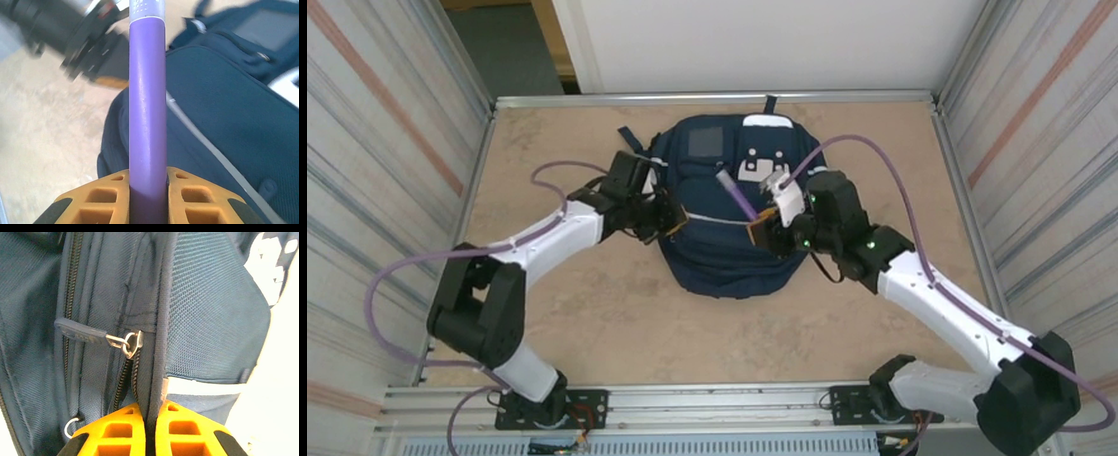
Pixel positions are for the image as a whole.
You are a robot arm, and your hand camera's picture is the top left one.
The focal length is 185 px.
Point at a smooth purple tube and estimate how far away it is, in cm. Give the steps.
Location: (147, 93)
Edge pixels: (129, 112), (166, 112)
Size in the image = 166 - 129 = 37 px
True size ≈ 1.4 cm
Depth = focal length · true size / size in the image = 185 · 1.4 / 37 = 7.0 cm
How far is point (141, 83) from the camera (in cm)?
6.9
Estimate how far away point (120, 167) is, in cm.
23.8
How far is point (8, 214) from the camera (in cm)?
30.3
